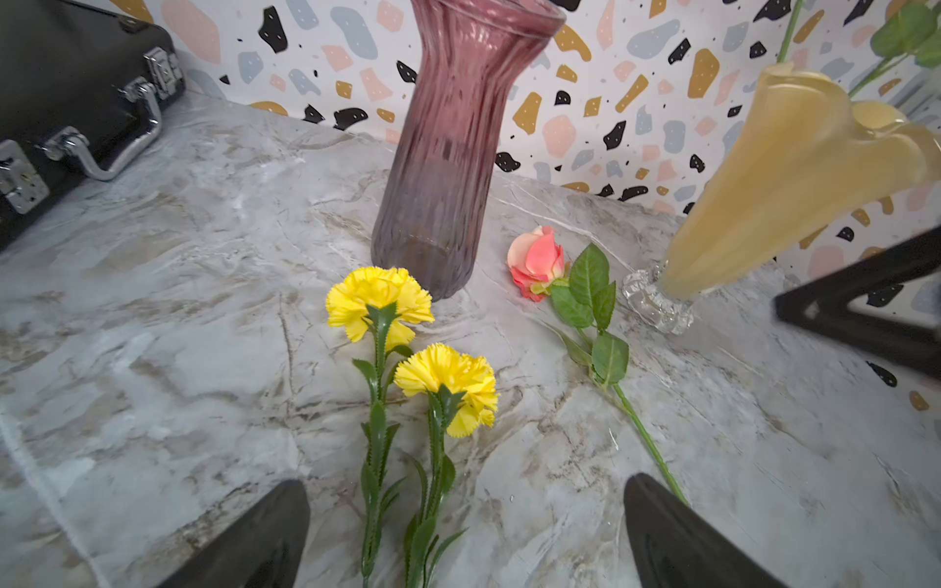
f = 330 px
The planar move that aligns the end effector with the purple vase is 0.9 cm right and 12.9 cm up.
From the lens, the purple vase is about 18.0 cm away.
